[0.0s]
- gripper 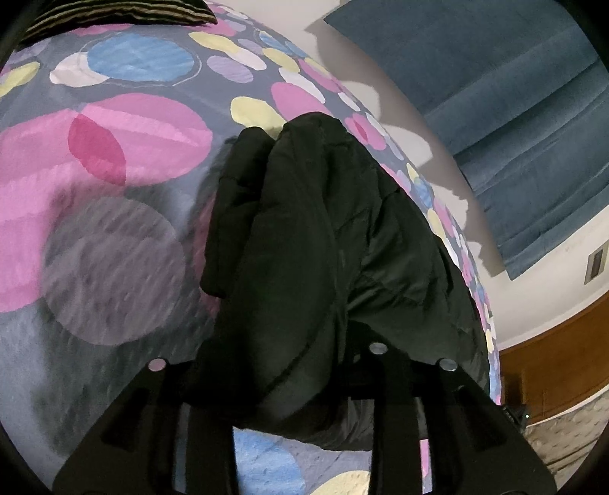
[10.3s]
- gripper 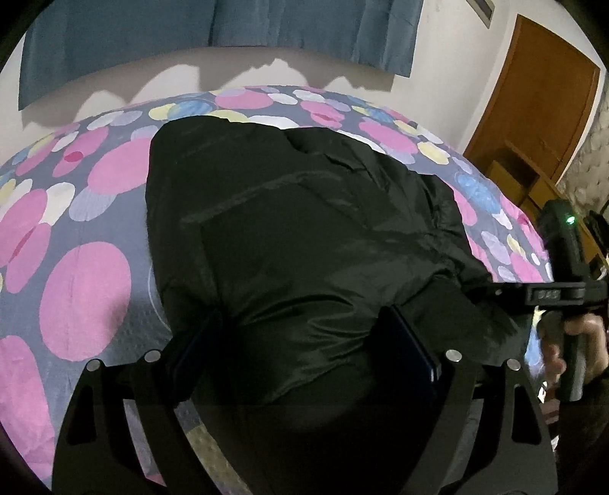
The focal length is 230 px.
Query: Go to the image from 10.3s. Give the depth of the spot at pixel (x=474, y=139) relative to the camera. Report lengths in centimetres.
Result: 151.6
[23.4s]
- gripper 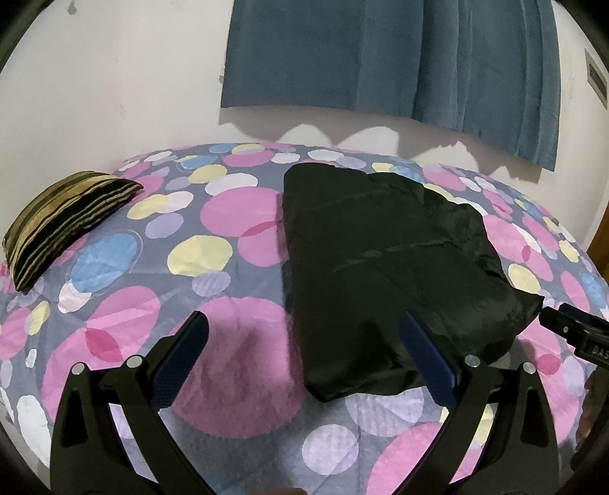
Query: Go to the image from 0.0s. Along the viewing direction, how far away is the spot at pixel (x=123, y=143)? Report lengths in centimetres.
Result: 11.1
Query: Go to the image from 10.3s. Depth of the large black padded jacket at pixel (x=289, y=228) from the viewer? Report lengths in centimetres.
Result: 12.5
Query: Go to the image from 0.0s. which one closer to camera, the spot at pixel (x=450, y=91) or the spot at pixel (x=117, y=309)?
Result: spot at pixel (x=117, y=309)
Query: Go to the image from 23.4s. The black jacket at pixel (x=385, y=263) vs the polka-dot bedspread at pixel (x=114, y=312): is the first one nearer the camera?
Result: Yes.
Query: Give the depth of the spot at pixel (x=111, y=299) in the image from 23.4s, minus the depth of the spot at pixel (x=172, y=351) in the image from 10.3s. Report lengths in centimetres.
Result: 16.6
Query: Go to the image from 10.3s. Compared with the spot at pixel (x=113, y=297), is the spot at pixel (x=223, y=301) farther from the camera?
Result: No.
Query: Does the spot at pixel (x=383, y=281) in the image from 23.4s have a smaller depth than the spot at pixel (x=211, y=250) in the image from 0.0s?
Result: No.
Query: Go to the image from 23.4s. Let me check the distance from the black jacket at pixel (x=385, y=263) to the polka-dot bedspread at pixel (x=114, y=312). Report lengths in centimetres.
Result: 31.7
